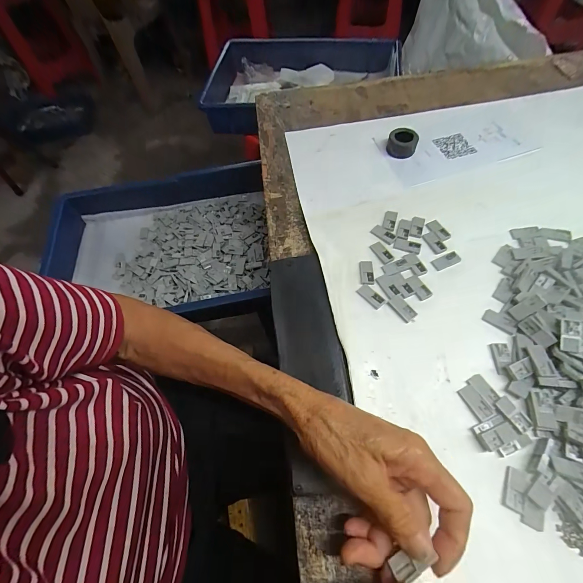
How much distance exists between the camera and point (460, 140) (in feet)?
1.355

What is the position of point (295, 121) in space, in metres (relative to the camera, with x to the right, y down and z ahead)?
(0.007, -0.276, 0.483)

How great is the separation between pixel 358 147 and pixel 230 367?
370mm

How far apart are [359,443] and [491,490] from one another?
5.19 inches

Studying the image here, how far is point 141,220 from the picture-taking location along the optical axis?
638 mm

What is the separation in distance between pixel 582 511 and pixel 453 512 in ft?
0.389

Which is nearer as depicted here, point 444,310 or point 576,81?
point 444,310

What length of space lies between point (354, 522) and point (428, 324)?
6.95 inches

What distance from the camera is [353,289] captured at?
0.310 metres

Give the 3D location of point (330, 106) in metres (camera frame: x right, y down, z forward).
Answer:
(0.064, -0.304, 0.490)

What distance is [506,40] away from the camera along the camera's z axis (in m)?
0.702

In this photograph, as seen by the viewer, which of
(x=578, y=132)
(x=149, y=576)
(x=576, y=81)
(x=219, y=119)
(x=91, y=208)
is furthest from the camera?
(x=219, y=119)

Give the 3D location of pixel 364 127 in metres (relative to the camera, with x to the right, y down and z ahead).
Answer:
(0.110, -0.249, 0.455)

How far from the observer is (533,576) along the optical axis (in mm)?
200

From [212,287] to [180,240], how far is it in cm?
13.2

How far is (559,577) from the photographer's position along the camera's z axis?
200 mm

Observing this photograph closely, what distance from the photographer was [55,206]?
56.9cm

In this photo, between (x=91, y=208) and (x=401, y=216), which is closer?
(x=401, y=216)

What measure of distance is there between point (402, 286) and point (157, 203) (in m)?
0.540

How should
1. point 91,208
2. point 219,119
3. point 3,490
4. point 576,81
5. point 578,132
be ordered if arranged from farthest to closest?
point 219,119 > point 91,208 > point 576,81 > point 578,132 > point 3,490

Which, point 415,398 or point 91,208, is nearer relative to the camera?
point 415,398

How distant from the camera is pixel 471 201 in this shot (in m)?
0.374

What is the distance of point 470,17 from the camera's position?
65.3 centimetres
